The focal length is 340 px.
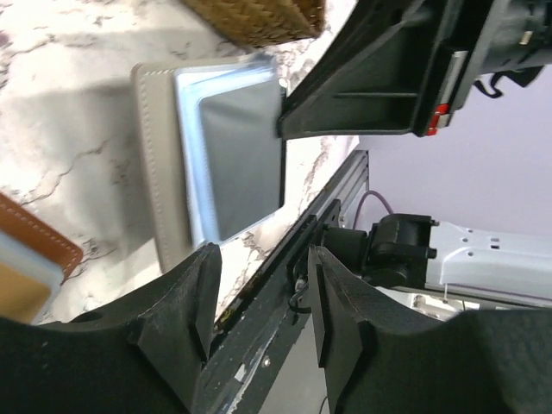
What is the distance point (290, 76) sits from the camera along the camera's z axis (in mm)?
357

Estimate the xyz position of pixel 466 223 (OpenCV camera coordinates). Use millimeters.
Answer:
(381, 26, 683)

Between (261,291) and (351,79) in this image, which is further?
(261,291)

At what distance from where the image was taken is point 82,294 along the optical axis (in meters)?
0.164

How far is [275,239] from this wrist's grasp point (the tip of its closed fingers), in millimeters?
211

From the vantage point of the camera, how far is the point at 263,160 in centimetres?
19.8

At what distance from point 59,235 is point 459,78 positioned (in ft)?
0.696

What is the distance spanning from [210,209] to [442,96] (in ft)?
0.463

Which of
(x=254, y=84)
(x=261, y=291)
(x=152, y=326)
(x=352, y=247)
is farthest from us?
(x=352, y=247)

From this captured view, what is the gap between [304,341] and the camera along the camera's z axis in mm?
464

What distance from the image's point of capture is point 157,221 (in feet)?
0.534

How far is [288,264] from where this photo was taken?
394 mm

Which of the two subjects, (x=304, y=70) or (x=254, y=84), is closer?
(x=254, y=84)

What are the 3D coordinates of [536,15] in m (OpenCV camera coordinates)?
(0.142, -0.108, 0.184)

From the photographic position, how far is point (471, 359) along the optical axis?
34mm

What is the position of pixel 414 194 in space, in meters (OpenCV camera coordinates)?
(0.283, -0.035, 0.703)

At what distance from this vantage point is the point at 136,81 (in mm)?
128

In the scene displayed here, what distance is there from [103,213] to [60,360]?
5.38 inches

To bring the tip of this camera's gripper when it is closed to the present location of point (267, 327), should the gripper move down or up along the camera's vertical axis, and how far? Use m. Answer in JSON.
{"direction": "down", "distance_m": 0.105}

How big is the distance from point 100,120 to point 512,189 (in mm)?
686

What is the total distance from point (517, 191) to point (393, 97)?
553 millimetres

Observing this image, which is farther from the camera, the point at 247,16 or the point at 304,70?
the point at 304,70

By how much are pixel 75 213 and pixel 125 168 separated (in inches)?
1.40

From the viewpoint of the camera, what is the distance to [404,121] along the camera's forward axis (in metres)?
0.202

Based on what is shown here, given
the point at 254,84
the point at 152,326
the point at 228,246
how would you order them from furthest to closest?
1. the point at 228,246
2. the point at 254,84
3. the point at 152,326

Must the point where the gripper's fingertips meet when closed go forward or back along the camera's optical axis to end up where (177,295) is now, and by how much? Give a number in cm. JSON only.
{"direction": "back", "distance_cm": 5.7}

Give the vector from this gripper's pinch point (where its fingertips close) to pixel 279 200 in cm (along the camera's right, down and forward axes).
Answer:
(0.7, -2.6, 7.6)
